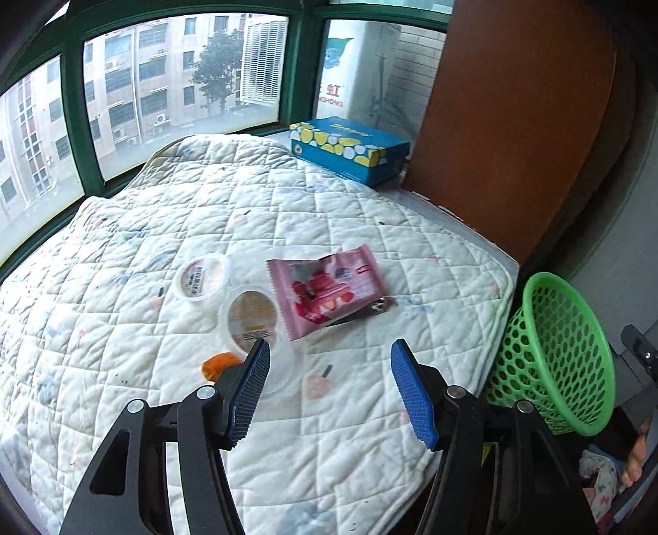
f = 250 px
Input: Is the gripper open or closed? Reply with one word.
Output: Open
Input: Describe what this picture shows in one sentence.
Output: A two-jawed black gripper with blue pads reaches over a white quilted cloth holding a pink packet, a clear round container and its lid, with a blue box by the windows and a green basket to the right.
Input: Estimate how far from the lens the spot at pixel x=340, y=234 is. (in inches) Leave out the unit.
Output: 14
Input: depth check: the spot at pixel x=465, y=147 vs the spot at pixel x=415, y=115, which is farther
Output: spot at pixel x=415, y=115
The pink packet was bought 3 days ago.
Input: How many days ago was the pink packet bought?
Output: 3 days ago
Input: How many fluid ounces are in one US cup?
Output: There are 8 US fluid ounces in one US cup.
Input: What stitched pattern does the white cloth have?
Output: A quilted diamond pattern
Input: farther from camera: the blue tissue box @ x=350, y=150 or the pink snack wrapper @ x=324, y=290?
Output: blue tissue box
